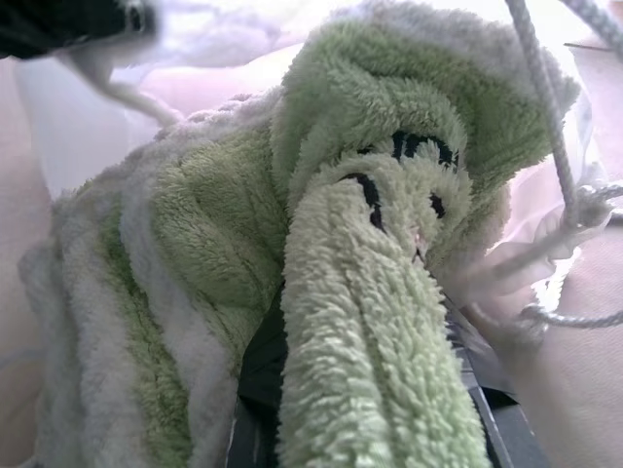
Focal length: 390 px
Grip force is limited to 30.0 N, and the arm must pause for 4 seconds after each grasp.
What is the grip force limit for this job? 30.0 N
What's the 3D distance the green towel at (x=320, y=243) to the point at (x=216, y=258)? About 0.035 m, straight-line.
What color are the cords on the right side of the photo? The cords on the right are white.
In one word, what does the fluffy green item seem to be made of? Fabric
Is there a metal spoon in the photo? No, there isn't.
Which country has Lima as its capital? Peru
